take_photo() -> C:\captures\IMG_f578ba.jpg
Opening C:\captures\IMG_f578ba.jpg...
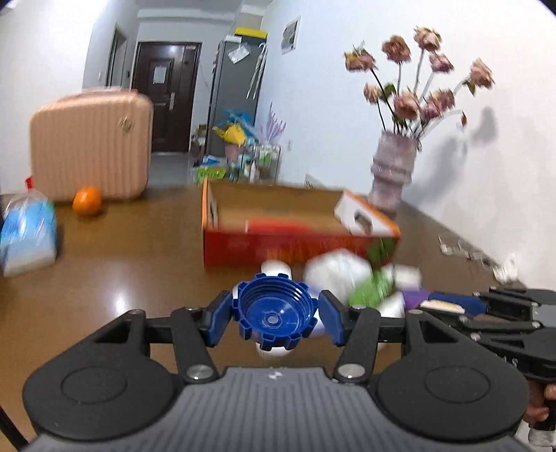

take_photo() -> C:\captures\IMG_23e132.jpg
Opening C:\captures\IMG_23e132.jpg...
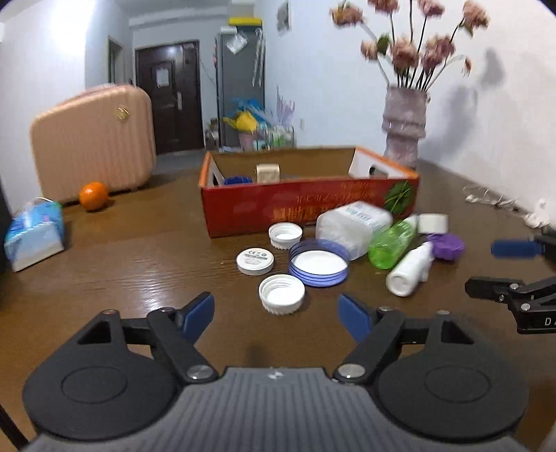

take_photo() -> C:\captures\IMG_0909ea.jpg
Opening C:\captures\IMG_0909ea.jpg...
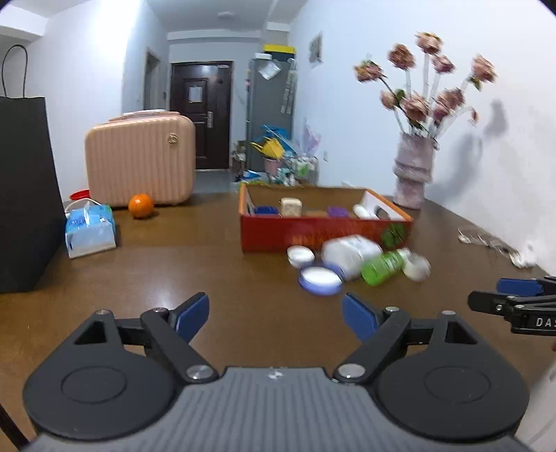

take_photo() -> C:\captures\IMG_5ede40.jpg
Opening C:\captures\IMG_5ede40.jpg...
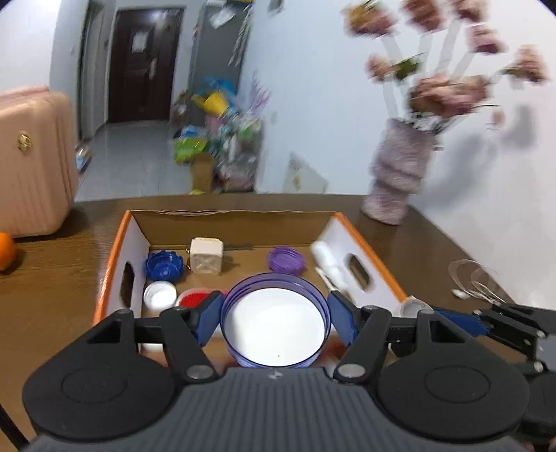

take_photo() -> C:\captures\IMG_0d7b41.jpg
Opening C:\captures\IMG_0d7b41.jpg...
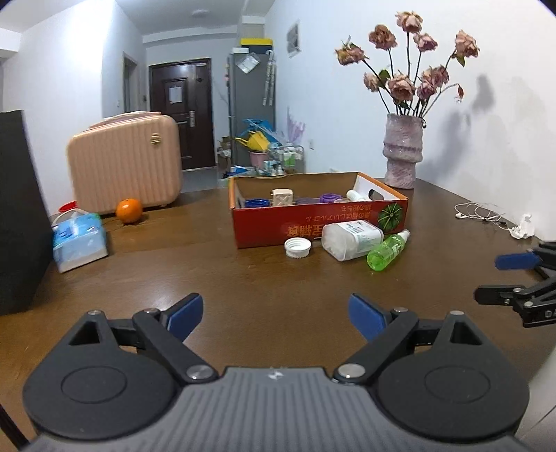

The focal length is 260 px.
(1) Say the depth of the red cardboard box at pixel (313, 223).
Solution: Roughly 0.42 m
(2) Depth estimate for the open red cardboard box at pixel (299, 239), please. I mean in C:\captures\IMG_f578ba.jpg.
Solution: Roughly 0.36 m
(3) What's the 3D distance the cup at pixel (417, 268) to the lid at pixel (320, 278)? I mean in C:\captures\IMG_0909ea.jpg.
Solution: Roughly 0.17 m
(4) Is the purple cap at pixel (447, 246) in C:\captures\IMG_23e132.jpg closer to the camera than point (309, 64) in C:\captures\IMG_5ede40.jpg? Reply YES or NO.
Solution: YES
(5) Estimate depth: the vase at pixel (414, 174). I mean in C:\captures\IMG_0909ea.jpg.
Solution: Roughly 0.70 m
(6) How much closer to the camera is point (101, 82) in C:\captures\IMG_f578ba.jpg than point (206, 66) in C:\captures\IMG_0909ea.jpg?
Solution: 1.68 m
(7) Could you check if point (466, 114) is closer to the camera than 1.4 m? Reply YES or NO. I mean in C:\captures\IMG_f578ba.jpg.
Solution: YES
